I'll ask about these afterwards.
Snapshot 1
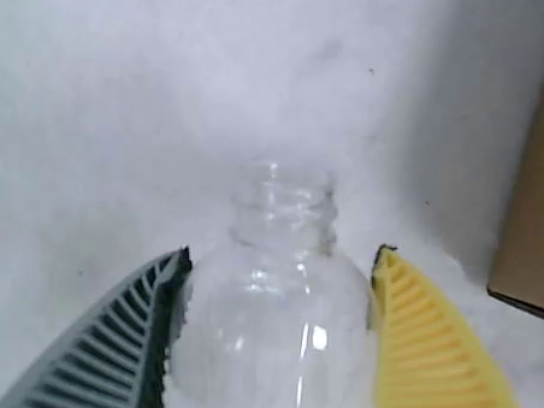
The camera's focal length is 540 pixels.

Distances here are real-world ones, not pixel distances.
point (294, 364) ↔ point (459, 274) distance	7.1 centimetres
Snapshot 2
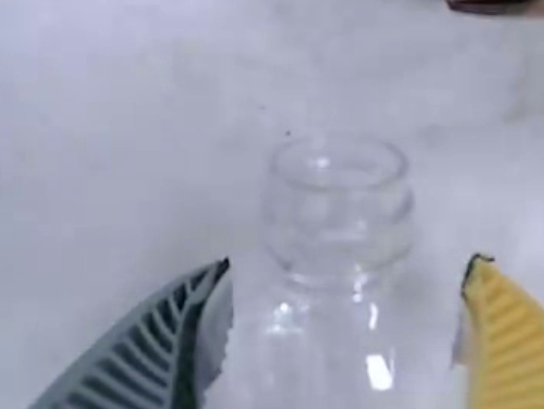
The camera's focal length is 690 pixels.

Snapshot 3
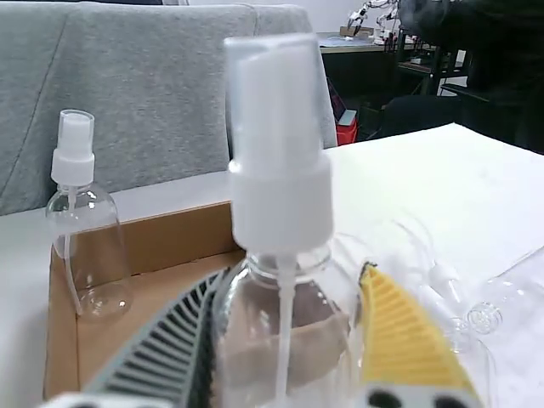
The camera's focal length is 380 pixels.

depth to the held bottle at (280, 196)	8.0 centimetres
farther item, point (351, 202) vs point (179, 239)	point (351, 202)
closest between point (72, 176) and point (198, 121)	point (72, 176)
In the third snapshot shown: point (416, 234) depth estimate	36.0 centimetres
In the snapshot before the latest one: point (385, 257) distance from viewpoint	13.3 centimetres
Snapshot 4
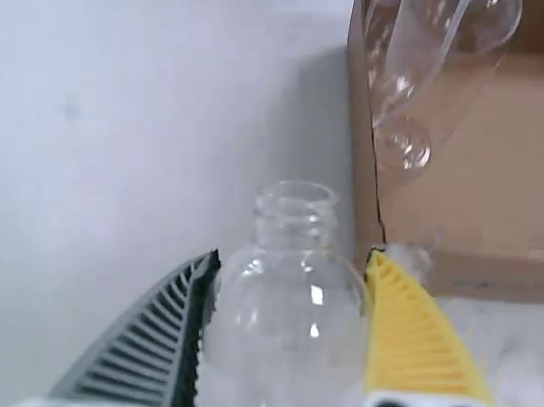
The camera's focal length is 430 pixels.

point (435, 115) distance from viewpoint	23.4 centimetres
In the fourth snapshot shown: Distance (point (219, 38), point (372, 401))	23.7 centimetres
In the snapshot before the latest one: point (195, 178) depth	48.3 centimetres
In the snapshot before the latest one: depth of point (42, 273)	33.0 centimetres
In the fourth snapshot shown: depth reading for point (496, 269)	16.6 centimetres
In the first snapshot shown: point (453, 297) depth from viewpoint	16.1 centimetres
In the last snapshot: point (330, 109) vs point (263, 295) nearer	point (263, 295)
